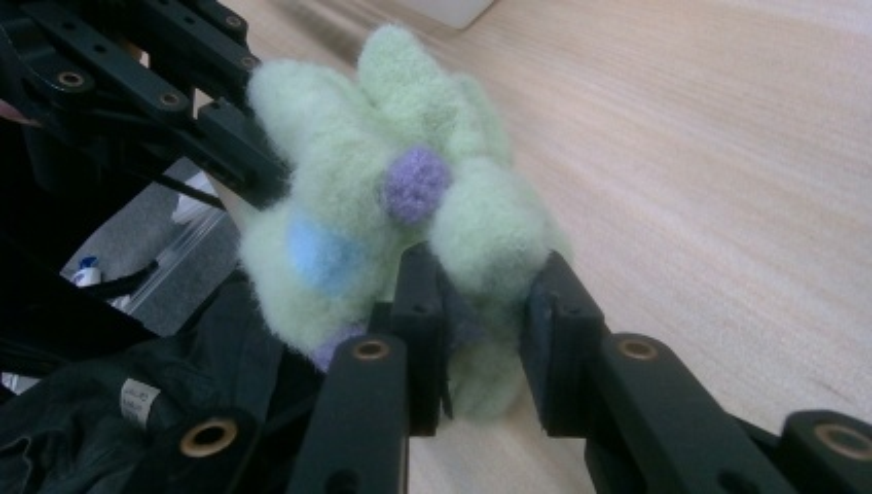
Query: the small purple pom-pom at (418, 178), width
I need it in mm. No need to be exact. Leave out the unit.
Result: 15
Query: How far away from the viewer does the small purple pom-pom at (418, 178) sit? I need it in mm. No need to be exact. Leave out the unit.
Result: 88
